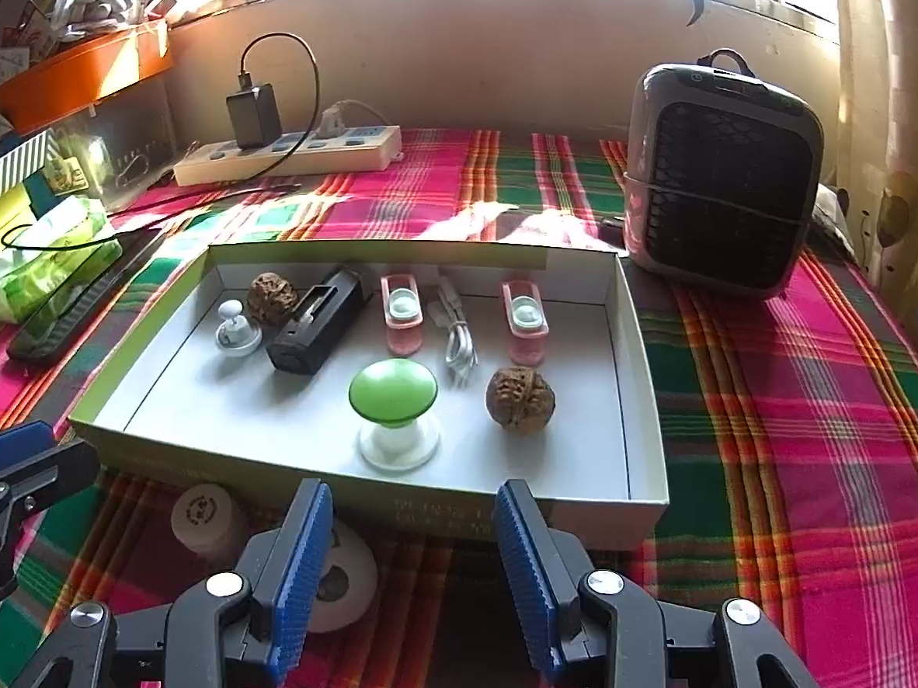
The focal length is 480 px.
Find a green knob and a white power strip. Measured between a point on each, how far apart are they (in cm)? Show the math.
Green knob: at (388, 392), depth ≈ 17.5 cm
White power strip: at (371, 147), depth ≈ 40.8 cm
Offset in the image plane ≈ 21.7 cm
Depth offset = 40.8 - 17.5 = 23.3 cm
Distance = √(offset in the image plane² + depth offset²) = √(21.7² + 23.3²) = 31.8 cm
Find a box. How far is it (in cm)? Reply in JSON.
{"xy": [168, 409], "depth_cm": 22.3}
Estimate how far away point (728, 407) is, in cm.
19.2
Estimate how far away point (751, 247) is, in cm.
21.3
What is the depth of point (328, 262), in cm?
26.6
